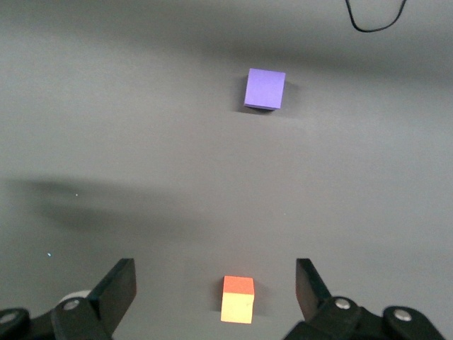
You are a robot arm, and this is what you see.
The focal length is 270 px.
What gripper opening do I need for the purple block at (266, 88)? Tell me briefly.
6.4 cm or so.
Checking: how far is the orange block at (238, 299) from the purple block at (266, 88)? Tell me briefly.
It comes to 39.2 cm.
